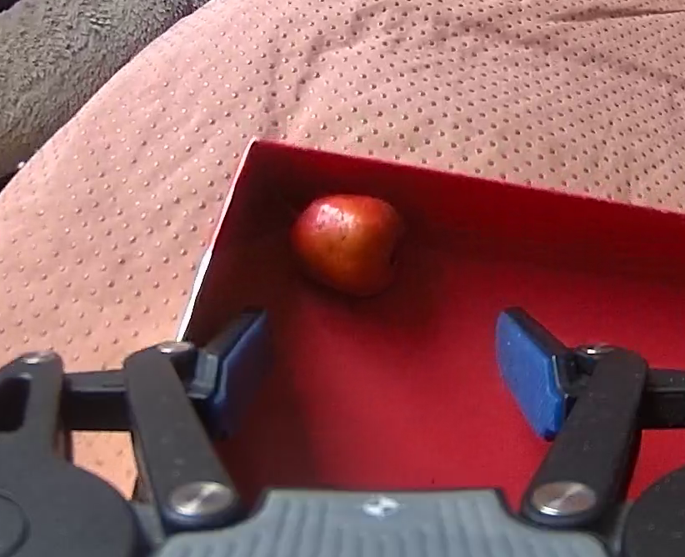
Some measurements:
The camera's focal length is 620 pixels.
Input: Next: depth of the point at <472, 107> minus depth of the point at <150, 333>. A rough figure will do. Use a full sentence.
Output: Compared with the point at <150, 333>, the point at <472, 107> is farther from the lens by 5 cm.
Input: Next: depth of the point at <197, 213> minus depth of the point at <536, 444>. A rough figure will do. Use a full sentence.
Output: Compared with the point at <536, 444>, the point at <197, 213> is farther from the lens by 4 cm.
Input: Next: depth of the point at <312, 81> minus depth of the point at <58, 319>. A rough figure will do. Use a full sentence.
Output: Compared with the point at <58, 319>, the point at <312, 81> is farther from the lens by 6 cm.
Input: What's the camera depth reading for the point at <477, 270>? A rough figure will do. Use a full sentence.
Output: The point at <477, 270> sits 20 cm from the camera.
Input: Between the point at <477, 270> and the point at <150, 333>, what's the distance? A rough figure will do. Use a full sentence.
Output: The actual distance between the point at <477, 270> and the point at <150, 333> is close to 11 cm.
Input: What's the spatial distance between the point at <58, 319> and the point at <536, 444>? A rough figure will do. Reply in plain English.
Output: Straight-line distance, the point at <58, 319> to the point at <536, 444>: 15 cm.
